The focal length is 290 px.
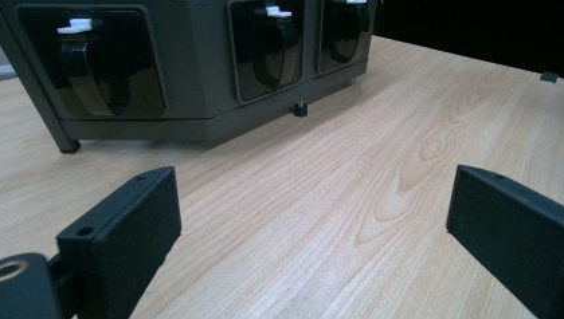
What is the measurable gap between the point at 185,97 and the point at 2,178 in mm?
164

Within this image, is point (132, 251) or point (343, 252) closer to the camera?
point (132, 251)

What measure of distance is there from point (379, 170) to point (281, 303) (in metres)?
0.15

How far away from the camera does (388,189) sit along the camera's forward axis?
239 millimetres

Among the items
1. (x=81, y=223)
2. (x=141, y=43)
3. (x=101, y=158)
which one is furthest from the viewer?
(x=101, y=158)

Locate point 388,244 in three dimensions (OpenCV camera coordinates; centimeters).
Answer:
(7.0, 5.6, 19.2)

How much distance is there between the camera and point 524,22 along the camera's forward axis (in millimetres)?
556

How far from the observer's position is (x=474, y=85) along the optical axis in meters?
0.44

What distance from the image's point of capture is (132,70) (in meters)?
0.22

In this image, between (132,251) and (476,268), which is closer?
(132,251)

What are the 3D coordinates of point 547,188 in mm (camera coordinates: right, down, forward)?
(224, 24, 245)

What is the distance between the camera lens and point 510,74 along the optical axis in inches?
19.28

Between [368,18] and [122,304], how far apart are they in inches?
13.56

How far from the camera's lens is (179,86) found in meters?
0.23

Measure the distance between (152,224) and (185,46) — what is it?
0.568ft

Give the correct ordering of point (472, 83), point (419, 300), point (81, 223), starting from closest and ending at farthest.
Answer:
point (81, 223) → point (419, 300) → point (472, 83)

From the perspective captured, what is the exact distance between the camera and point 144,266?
0.07 metres

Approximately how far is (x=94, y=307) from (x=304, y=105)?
0.986 ft

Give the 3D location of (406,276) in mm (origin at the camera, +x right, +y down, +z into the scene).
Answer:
(74, 70, 174)

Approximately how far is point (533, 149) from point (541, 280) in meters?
0.30

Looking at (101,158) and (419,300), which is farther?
(101,158)

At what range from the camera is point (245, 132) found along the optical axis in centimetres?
30.6

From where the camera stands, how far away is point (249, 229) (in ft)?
0.66
